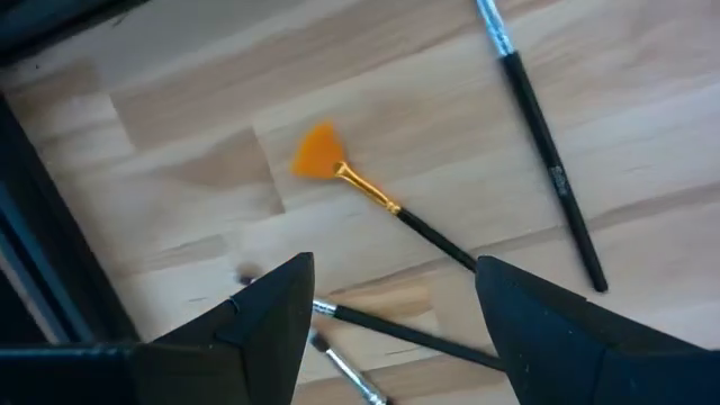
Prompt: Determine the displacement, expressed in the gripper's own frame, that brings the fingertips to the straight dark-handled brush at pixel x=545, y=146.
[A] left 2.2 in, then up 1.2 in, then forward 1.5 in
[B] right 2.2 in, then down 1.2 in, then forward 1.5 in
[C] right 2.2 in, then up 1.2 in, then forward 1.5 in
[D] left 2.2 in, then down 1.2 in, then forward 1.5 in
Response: [C]

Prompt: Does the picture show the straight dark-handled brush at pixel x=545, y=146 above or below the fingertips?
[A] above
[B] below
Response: [A]

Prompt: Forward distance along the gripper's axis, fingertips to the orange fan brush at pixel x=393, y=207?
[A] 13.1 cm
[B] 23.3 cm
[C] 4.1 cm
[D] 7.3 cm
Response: [C]

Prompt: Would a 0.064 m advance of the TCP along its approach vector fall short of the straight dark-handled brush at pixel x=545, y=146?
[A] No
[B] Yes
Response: [A]

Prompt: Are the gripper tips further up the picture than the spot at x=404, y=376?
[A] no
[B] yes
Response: [B]

